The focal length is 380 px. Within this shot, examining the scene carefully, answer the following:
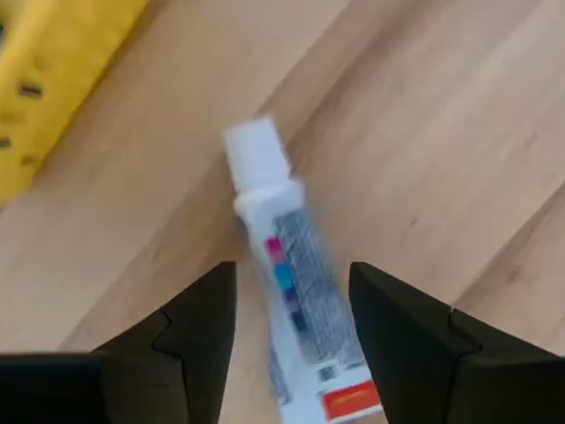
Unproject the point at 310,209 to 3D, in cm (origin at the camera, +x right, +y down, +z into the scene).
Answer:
(0.9, -0.1, 12.6)

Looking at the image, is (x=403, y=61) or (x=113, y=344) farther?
(x=403, y=61)

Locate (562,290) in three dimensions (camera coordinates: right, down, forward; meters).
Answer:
(0.097, 0.027, 0.136)

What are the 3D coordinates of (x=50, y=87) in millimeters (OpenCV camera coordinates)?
(-58, -31, 91)

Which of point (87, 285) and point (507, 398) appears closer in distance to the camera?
point (507, 398)

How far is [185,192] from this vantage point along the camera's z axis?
0.403ft

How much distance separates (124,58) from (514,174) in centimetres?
13.2

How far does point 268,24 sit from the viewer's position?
4.68 inches

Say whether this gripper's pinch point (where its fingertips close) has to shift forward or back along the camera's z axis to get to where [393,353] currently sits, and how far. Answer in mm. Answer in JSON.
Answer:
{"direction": "back", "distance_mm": 30}

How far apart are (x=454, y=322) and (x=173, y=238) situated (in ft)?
0.285

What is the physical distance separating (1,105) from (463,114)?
0.417 feet

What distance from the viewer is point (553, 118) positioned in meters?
0.129

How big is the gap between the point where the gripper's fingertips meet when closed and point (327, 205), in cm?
3.0

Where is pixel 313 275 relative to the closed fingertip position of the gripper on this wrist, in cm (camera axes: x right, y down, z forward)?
(0.5, -0.1, 0.5)

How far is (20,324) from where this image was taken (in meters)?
0.123

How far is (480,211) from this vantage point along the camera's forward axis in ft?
0.430

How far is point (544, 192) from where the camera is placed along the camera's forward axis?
0.132 metres

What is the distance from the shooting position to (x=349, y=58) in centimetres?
12.2

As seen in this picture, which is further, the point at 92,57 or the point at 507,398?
the point at 92,57

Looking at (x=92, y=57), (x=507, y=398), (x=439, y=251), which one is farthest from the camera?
(x=439, y=251)

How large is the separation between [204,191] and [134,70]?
44 mm

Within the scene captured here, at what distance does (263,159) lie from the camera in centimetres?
10.7

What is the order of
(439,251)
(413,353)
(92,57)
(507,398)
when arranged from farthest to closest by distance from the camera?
(439,251) > (92,57) > (413,353) > (507,398)

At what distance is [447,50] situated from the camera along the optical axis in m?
0.124

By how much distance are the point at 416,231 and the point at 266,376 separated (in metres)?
0.071

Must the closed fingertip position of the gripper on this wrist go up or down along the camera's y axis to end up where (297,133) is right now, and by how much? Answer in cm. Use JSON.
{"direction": "up", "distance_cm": 4.5}

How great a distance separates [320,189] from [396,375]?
0.063 metres
